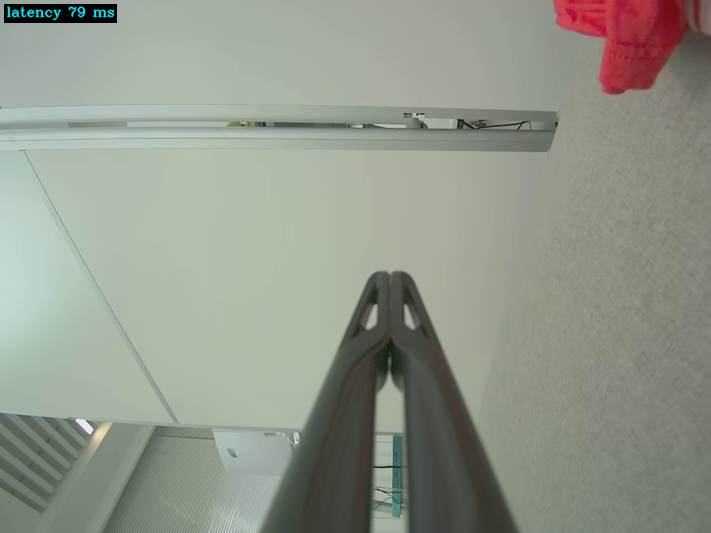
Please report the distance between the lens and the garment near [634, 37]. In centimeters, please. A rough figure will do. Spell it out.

Twelve centimetres

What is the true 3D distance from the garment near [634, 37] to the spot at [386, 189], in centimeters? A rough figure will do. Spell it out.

Fifty-nine centimetres

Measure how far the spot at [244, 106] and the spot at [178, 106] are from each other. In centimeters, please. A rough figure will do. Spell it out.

Twelve centimetres

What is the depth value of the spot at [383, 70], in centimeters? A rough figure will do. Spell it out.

Fifty-eight centimetres

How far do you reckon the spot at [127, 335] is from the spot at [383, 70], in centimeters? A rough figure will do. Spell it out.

One hundred centimetres

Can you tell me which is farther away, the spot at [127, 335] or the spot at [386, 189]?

The spot at [127, 335]

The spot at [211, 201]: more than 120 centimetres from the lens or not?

No

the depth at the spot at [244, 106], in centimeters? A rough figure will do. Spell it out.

Sixty-five centimetres

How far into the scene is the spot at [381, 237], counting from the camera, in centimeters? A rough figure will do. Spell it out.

Seventy-seven centimetres

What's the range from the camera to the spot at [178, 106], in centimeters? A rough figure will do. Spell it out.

Sixty-seven centimetres

